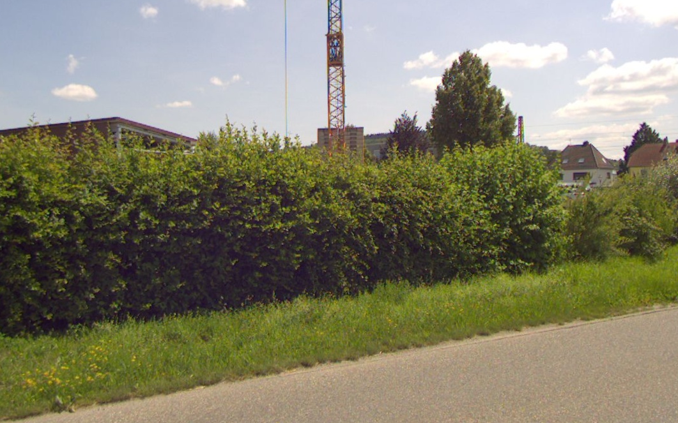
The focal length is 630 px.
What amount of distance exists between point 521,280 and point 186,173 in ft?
19.6

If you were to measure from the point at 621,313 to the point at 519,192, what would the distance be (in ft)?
15.7

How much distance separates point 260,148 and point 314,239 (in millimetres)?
1628

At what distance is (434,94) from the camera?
155ft

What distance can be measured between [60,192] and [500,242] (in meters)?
8.30

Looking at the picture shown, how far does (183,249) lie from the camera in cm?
809

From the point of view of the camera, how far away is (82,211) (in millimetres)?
7069

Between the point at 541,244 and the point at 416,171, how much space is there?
140 inches

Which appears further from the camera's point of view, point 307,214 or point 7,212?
point 307,214

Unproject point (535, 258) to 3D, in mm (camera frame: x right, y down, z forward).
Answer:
(4092, 918, 14038)

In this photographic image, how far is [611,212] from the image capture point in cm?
1558

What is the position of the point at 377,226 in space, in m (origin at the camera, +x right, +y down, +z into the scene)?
(0.59, 0.23, 10.40)

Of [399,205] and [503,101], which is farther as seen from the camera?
[503,101]

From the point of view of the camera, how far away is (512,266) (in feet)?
43.2

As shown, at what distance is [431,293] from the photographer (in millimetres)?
9170

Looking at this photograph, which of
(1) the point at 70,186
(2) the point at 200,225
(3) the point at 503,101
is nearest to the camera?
(1) the point at 70,186

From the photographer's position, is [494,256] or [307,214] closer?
[307,214]

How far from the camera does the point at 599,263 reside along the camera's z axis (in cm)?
1384

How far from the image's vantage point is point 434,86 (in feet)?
154

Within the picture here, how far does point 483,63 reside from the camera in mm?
47439

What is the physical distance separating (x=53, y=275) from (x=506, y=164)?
8.97 m

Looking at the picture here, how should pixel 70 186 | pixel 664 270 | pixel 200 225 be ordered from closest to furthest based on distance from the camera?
1. pixel 70 186
2. pixel 200 225
3. pixel 664 270

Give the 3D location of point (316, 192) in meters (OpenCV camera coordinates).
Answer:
(-0.36, -0.28, 9.54)
